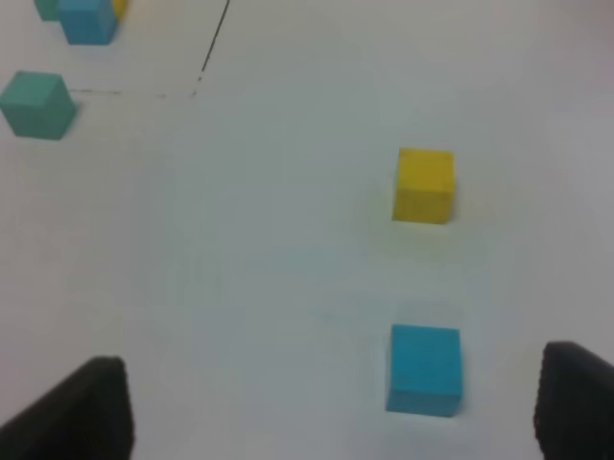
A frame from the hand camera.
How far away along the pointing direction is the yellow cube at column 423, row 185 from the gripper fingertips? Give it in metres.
0.291 m
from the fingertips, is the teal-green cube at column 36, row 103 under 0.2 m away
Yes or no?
no
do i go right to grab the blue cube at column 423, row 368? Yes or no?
yes
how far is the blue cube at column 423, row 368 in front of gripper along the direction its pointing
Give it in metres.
0.171 m
